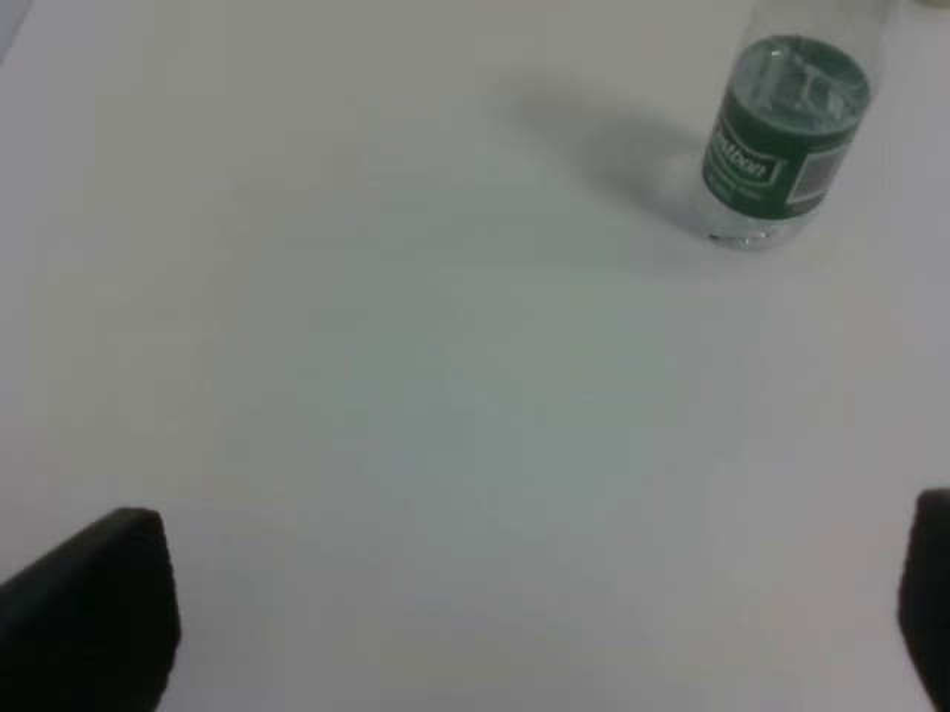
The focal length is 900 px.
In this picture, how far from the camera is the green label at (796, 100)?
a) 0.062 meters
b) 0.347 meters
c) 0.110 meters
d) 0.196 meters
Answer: b) 0.347 meters
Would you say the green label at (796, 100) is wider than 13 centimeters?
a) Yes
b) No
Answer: b) No
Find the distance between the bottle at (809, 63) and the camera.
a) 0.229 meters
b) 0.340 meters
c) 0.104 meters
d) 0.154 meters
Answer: b) 0.340 meters
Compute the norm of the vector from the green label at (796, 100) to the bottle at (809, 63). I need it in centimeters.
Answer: 1.4 centimeters
